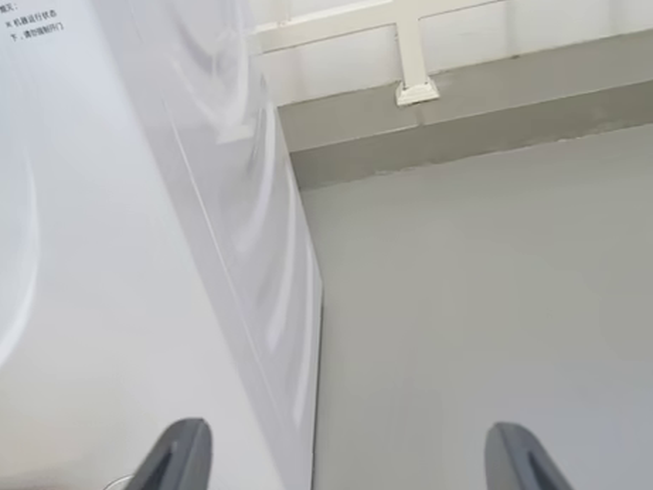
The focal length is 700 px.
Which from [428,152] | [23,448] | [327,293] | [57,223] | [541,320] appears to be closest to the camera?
[57,223]

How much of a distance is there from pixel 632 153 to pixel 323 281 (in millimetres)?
485

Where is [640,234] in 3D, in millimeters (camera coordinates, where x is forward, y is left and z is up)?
(824, -373, 12)

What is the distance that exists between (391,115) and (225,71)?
23.66 inches

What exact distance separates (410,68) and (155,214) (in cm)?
79.7

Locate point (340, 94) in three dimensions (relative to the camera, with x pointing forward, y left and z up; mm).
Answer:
(1204, -25, 251)

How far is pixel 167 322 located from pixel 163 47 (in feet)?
0.547

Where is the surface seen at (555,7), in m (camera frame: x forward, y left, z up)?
(1.151, -0.368, 0.377)

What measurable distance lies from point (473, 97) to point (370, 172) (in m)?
0.199

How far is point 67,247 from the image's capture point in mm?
412

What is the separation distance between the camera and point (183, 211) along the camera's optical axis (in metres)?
0.412

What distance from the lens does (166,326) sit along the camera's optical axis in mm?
435

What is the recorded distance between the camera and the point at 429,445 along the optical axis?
609 millimetres

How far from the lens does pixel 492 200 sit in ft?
3.231

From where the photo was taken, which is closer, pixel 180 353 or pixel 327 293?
pixel 180 353

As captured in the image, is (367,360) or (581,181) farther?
(581,181)

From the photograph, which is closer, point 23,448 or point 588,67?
point 23,448

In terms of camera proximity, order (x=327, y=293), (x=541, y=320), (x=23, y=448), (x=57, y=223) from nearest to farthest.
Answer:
(x=57, y=223) → (x=23, y=448) → (x=541, y=320) → (x=327, y=293)

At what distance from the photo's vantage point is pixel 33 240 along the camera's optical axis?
419 millimetres

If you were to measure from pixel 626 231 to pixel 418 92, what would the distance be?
16.82 inches

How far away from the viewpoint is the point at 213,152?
0.491 metres

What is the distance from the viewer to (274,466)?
493mm

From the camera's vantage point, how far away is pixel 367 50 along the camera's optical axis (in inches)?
45.79
